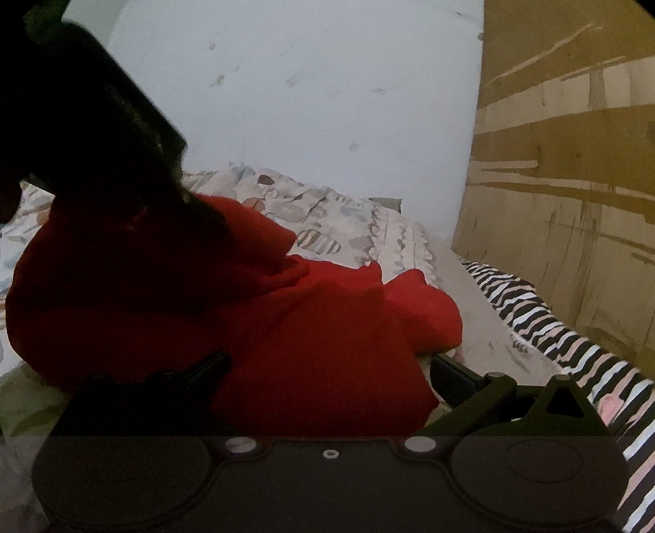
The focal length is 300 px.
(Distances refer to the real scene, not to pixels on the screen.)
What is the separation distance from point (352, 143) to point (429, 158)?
0.404m

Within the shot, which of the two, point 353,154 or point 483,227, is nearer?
point 483,227

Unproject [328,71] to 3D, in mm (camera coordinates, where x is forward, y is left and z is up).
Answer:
(1305, 15, 1077)

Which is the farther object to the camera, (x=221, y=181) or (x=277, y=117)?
(x=277, y=117)

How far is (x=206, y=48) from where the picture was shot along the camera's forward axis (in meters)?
1.234

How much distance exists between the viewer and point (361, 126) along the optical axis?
54.77 inches

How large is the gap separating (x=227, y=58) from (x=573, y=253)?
177.5 centimetres

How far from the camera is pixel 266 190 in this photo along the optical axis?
0.657 meters

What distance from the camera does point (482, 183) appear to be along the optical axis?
1247 mm

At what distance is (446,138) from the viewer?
4.569 ft

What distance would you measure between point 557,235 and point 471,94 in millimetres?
1064

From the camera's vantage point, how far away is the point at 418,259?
0.519 m

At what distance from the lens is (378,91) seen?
1333mm

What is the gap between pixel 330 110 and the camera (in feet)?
4.485

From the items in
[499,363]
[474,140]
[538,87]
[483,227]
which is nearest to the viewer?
[499,363]

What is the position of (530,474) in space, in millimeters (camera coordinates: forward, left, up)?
(41, -38, -37)

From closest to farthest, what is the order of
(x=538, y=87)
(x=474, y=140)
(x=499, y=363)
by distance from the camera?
(x=499, y=363), (x=538, y=87), (x=474, y=140)

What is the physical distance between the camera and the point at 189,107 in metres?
1.342

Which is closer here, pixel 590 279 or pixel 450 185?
pixel 590 279

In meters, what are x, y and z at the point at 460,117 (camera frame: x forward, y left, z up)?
(1.354, -0.686, 0.872)

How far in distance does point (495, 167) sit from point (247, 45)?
4.610ft

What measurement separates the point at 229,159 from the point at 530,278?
1.454 meters

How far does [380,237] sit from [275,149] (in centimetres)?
108.5
